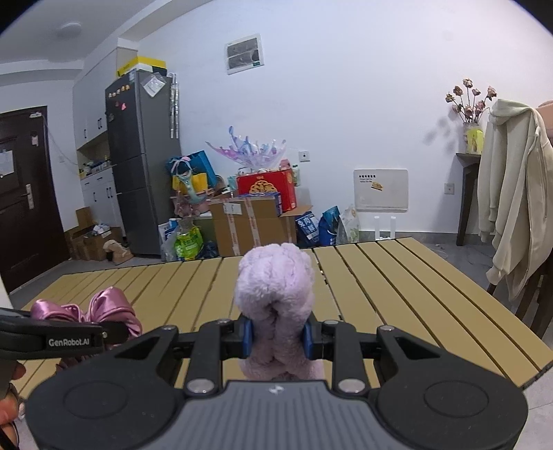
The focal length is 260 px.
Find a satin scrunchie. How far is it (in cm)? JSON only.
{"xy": [104, 305], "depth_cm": 18.3}
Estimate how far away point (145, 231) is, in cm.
216.4
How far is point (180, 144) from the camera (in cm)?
231.9
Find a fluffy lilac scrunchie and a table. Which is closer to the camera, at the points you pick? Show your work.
Fluffy lilac scrunchie: at (275, 287), depth ~ 10.4 cm
Table: at (415, 294), depth ~ 40.4 cm
Depths: 10.4 < 40.4
Closer: fluffy lilac scrunchie
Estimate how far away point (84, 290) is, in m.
0.567
